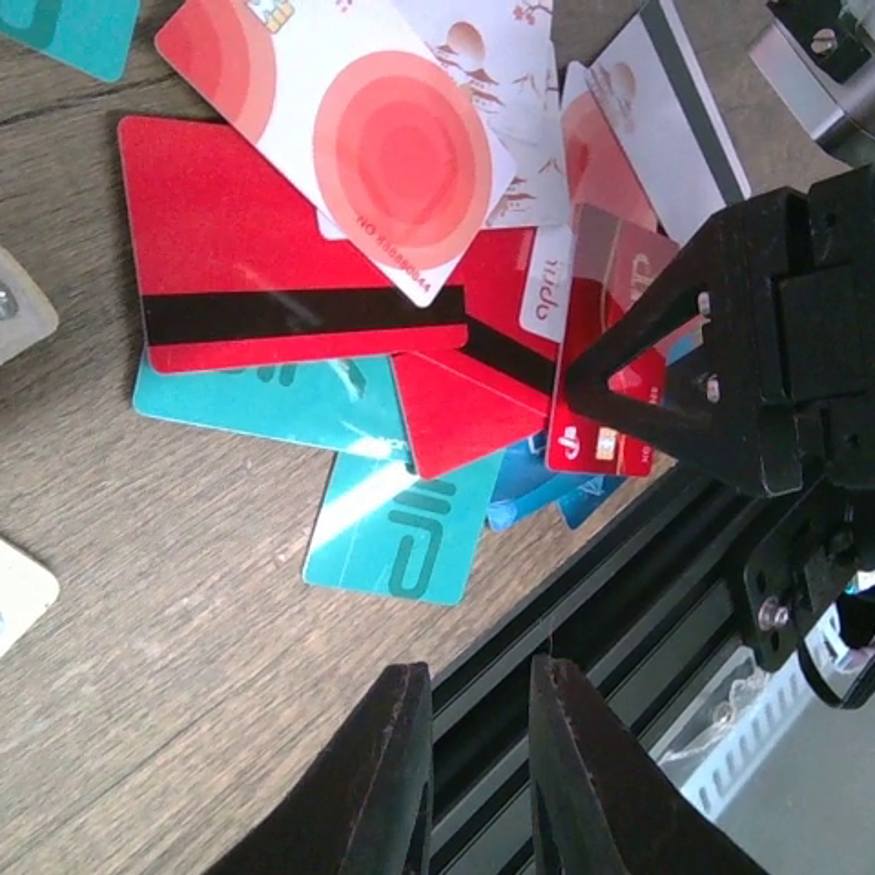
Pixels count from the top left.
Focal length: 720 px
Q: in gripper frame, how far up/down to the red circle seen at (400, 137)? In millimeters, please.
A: up: 66
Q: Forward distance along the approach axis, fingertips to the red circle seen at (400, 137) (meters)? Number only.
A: 0.128
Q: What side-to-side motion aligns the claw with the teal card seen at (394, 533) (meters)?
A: left: 0.024
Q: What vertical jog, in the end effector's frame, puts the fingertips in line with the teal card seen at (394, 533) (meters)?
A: down: 0.038
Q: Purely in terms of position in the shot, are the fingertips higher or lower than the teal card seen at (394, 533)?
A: lower
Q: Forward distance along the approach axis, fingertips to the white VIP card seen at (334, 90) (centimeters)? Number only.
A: 12.0
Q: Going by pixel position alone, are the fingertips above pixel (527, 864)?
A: yes
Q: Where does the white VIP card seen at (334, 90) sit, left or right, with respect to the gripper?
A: left
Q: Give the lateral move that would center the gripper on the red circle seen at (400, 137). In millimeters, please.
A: left: 21
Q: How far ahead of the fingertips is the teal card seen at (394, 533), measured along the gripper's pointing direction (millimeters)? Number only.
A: 104
